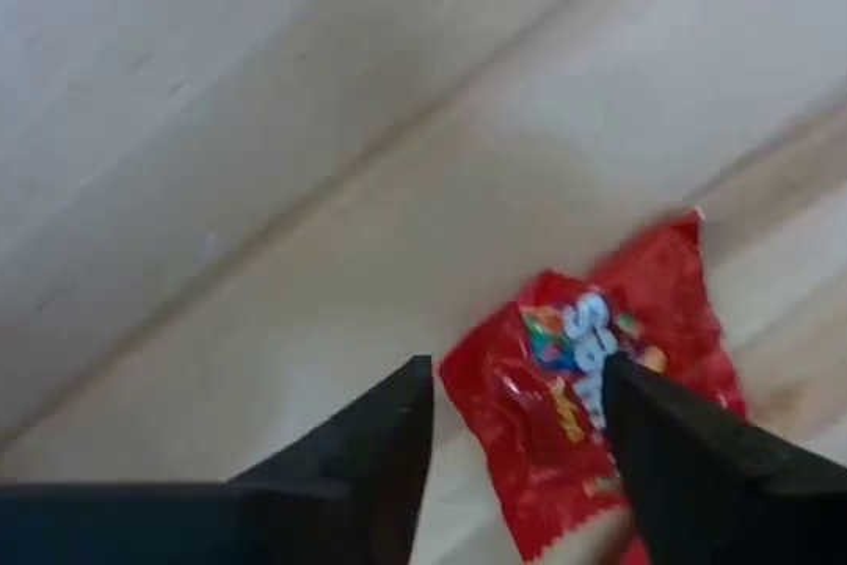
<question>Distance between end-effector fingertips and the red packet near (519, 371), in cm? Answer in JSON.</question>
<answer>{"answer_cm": 1.0}</answer>
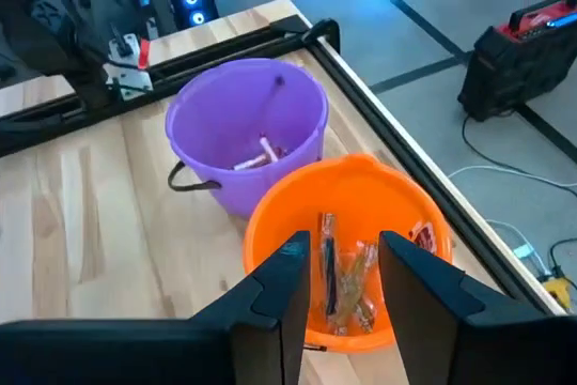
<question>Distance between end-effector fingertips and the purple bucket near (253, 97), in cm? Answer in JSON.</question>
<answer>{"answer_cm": 39.0}</answer>
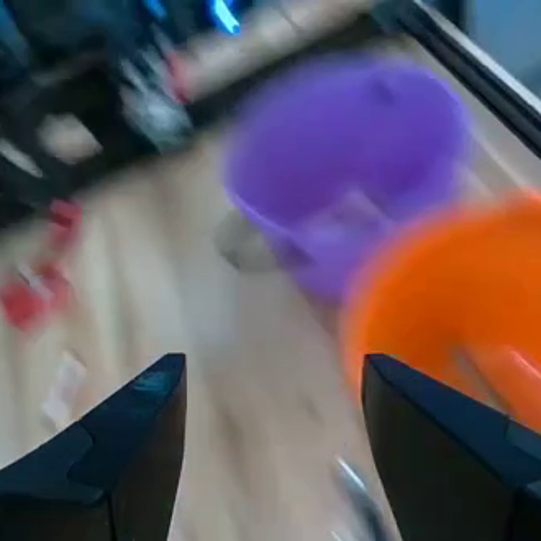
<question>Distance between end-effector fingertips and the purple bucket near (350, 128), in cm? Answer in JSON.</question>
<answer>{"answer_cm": 40.5}</answer>
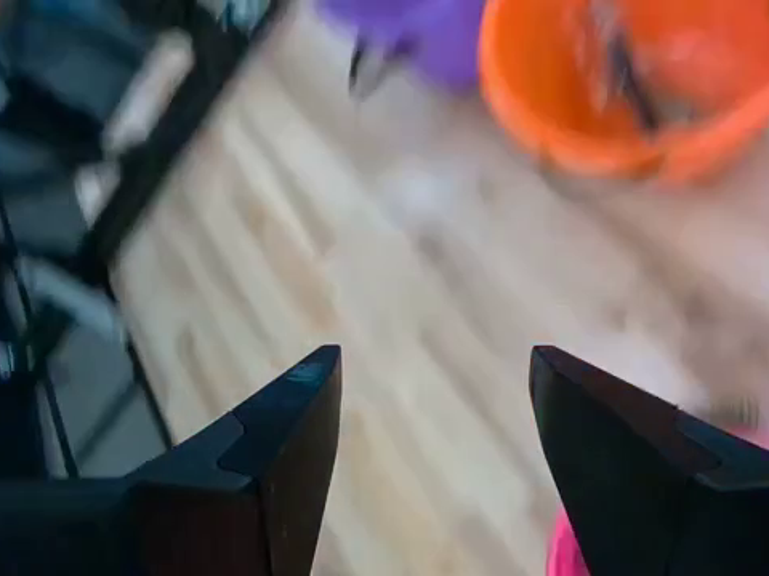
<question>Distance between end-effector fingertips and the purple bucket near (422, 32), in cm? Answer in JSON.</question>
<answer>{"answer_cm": 29.3}</answer>
